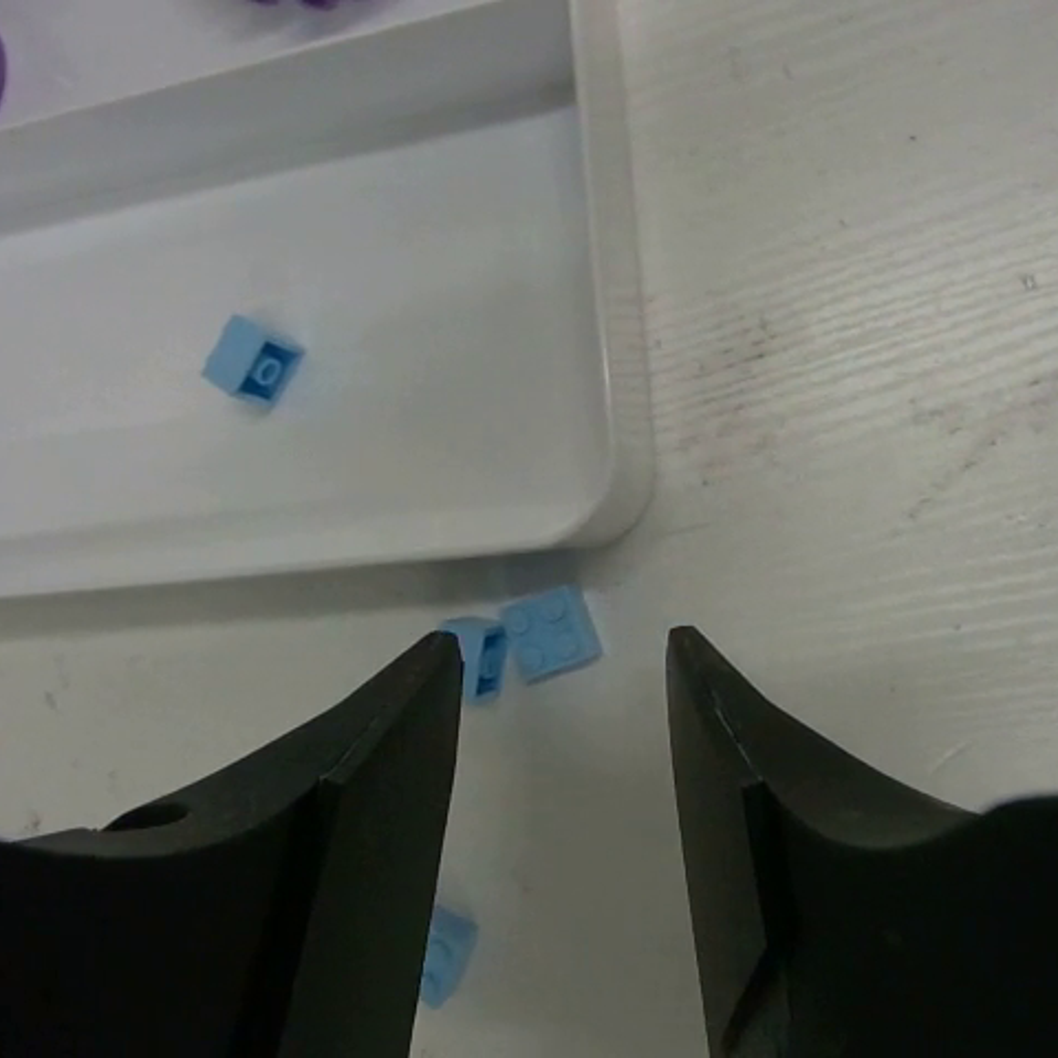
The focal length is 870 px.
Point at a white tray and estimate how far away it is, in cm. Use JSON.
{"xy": [384, 192], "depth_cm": 19.8}
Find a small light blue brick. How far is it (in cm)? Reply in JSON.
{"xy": [452, 935], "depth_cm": 18.9}
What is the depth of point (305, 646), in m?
0.20
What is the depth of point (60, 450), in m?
0.22
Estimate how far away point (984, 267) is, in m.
0.17
